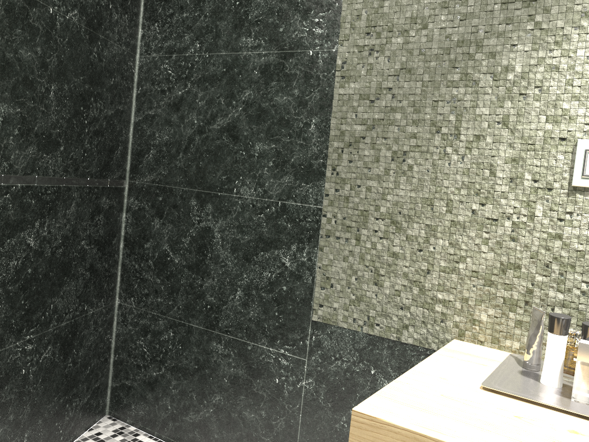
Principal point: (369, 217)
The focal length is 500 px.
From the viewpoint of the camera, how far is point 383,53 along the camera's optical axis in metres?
1.66

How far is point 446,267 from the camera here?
5.11 feet

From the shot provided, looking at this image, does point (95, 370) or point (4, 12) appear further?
point (95, 370)

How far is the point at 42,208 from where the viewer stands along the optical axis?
5.57 feet

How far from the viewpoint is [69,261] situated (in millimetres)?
1882

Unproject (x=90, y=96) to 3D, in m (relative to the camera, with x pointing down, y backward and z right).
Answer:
(-0.45, -1.90, -1.06)

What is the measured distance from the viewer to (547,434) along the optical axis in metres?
0.96

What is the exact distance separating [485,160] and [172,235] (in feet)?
4.43

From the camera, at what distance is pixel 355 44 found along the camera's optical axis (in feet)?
5.61

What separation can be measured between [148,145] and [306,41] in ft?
2.92

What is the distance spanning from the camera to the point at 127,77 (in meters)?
2.16

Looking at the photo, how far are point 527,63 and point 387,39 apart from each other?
0.47 meters

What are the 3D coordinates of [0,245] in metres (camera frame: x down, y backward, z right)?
(0.09, -1.52, -1.12)

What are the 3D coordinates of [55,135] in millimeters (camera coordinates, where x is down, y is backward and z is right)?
(-280, -1723, -1077)

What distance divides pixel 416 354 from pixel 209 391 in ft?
3.04

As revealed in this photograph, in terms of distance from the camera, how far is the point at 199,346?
6.68 ft

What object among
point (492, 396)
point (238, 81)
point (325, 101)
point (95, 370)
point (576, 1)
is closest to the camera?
point (492, 396)

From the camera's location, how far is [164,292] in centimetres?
213

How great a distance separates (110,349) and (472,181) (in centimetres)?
180

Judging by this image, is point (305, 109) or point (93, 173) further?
point (93, 173)

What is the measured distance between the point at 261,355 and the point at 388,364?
53 cm

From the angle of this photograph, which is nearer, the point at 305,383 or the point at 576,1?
the point at 576,1

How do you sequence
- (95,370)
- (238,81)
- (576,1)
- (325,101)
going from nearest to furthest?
(576,1), (325,101), (238,81), (95,370)
